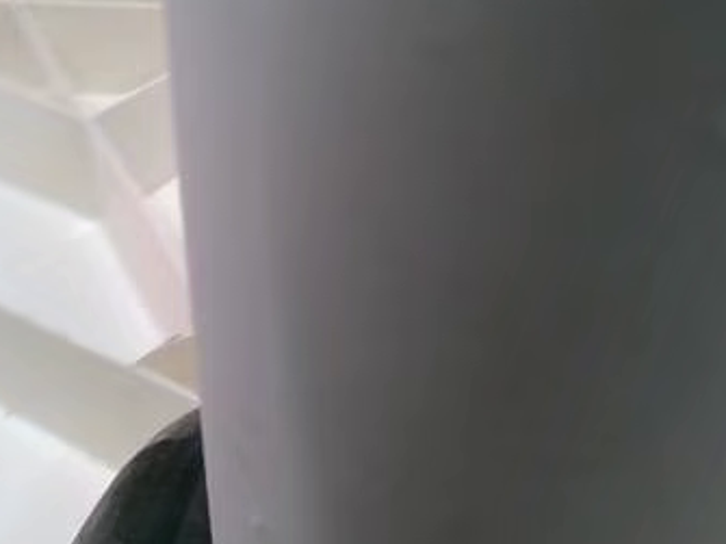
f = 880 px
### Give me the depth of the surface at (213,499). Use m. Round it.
0.06 m

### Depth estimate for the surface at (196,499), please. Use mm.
65 mm

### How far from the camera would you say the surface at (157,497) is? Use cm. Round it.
7 cm

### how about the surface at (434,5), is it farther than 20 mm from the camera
Yes

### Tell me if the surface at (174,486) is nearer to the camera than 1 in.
No

